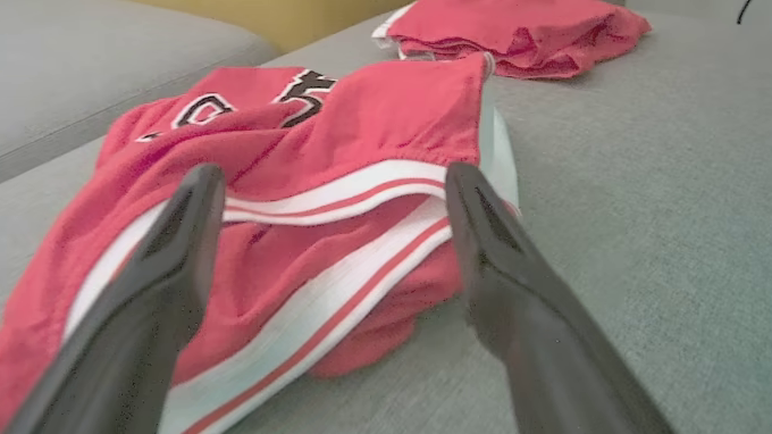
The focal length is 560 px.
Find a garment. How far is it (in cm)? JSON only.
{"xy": [547, 32], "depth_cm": 39.5}
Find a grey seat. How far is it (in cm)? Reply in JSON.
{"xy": [745, 182], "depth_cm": 29.1}
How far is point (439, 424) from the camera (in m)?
0.19
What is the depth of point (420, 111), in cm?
22.8
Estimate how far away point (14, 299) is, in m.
0.17
